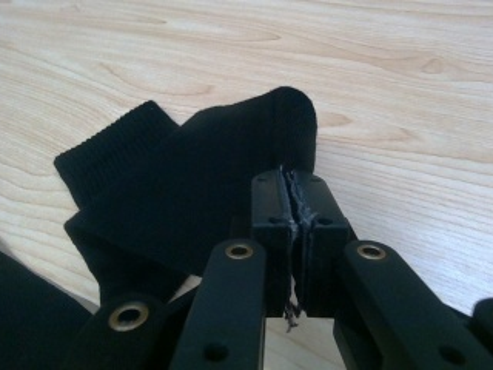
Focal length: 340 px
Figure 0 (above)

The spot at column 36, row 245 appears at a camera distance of 18.2 cm.
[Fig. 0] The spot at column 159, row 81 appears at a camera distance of 23.7 cm.
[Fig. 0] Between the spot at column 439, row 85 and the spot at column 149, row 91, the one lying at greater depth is the spot at column 149, row 91.
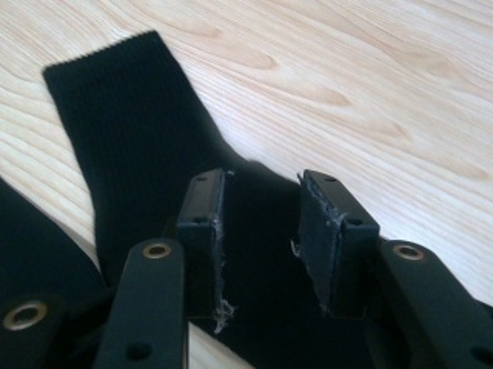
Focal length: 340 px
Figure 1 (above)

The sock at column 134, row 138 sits 17.8 cm from the camera.
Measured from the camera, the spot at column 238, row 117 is 19.0 cm away.
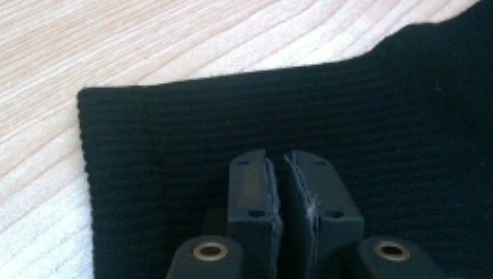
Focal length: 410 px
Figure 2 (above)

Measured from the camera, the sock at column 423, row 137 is 11.2 cm away.
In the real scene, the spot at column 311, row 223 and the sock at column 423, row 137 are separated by 5.4 cm, point to point.
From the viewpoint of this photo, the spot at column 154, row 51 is 14.4 cm away.
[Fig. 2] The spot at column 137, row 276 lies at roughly 8.7 cm from the camera.
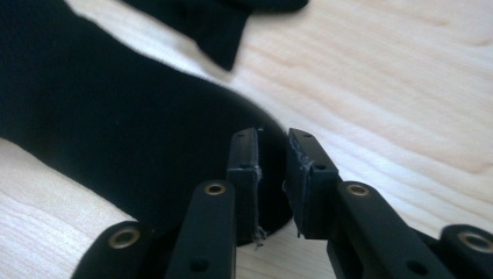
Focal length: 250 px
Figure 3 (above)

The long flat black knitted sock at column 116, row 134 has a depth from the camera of 12.9 cm.
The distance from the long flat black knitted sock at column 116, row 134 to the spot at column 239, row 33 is 9.9 cm.
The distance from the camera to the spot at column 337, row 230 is 7.2 cm.
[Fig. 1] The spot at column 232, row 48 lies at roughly 21.0 cm from the camera.
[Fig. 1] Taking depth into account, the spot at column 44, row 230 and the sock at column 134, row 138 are 6.3 cm apart.
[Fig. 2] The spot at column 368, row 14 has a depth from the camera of 15.8 cm.
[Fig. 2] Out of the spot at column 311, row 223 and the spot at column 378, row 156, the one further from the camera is the spot at column 378, row 156.
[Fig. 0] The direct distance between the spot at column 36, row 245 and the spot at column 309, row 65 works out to 19.7 cm.
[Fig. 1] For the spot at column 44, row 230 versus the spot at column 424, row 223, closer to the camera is the spot at column 44, row 230.
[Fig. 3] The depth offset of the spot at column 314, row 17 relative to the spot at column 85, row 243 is 6.0 cm.
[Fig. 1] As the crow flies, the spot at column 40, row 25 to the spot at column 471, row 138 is 27.0 cm.
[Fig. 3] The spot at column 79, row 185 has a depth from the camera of 12.6 cm.
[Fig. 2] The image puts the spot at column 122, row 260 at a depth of 8.8 cm.
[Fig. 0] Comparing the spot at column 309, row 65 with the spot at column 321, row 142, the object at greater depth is the spot at column 309, row 65.
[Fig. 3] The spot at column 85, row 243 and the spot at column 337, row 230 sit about 11.4 cm from each other.
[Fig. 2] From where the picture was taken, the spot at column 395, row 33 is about 15.2 cm away.
